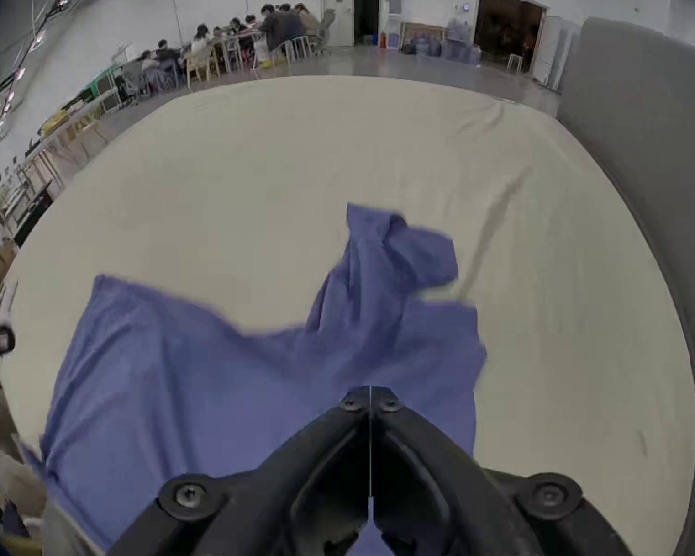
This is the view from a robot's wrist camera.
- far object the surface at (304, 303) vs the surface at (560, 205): The surface at (560, 205)
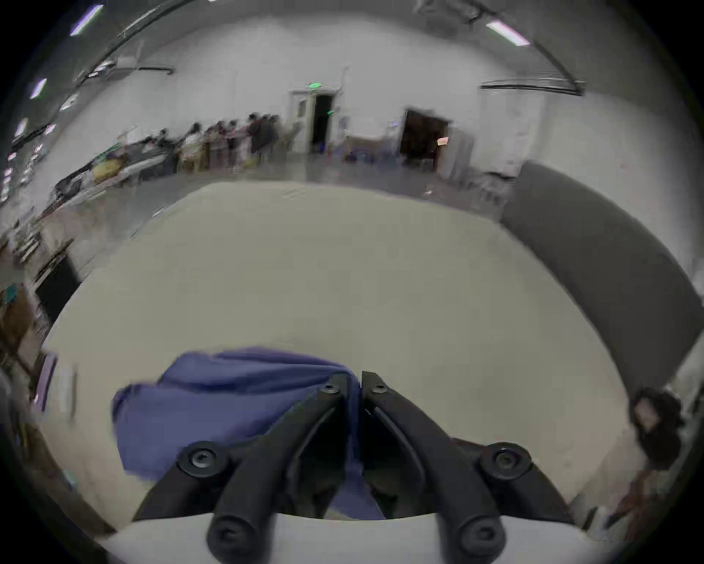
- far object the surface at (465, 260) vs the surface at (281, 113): The surface at (281, 113)
